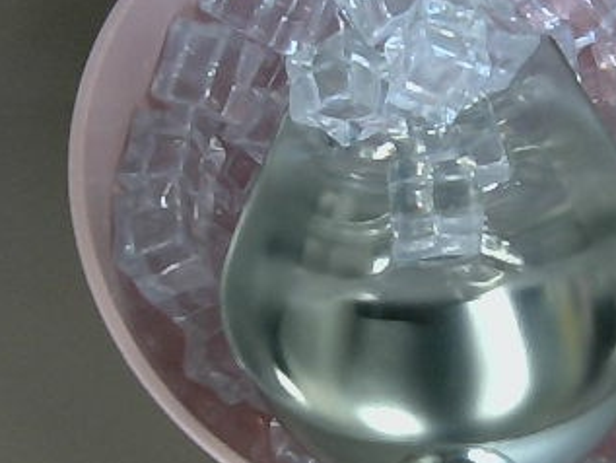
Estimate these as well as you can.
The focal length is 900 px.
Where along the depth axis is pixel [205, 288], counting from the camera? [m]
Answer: ~0.238 m.
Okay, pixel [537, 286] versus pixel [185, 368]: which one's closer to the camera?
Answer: Pixel [537, 286].
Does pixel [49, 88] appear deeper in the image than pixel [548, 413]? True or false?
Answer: True.
